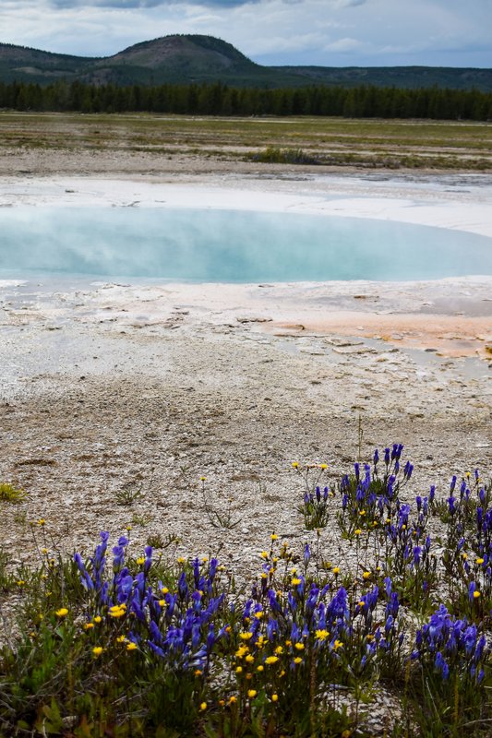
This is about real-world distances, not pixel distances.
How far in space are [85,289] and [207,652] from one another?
997cm

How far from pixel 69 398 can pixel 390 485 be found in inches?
141

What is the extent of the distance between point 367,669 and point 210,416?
12.9ft

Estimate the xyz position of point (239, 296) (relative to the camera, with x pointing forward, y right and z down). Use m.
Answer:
(12.11, -0.11, -1.19)

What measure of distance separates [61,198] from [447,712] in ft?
71.2

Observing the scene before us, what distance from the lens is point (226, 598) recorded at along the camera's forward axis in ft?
12.4

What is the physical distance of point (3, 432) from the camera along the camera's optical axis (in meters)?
6.58

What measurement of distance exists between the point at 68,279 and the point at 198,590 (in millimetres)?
10476

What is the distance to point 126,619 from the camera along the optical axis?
10.5 feet

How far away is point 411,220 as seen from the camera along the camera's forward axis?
2045 centimetres

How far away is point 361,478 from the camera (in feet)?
19.3

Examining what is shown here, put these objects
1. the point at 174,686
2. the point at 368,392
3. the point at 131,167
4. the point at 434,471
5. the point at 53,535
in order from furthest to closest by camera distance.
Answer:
the point at 131,167 > the point at 368,392 > the point at 434,471 > the point at 53,535 > the point at 174,686

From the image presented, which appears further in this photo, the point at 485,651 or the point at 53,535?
the point at 53,535

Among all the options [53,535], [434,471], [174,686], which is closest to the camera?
[174,686]

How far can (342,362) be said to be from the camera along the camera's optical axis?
880 centimetres

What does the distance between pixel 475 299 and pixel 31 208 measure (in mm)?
13640

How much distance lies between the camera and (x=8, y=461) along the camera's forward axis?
6.00 m

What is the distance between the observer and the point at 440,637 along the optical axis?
10.5ft

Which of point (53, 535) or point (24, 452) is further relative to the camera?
point (24, 452)

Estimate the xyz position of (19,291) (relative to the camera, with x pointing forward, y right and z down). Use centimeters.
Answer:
(1200, -369, -127)

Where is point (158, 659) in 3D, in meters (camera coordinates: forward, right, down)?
(3.04, -0.36, 1.20)

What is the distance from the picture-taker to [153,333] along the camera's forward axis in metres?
9.81
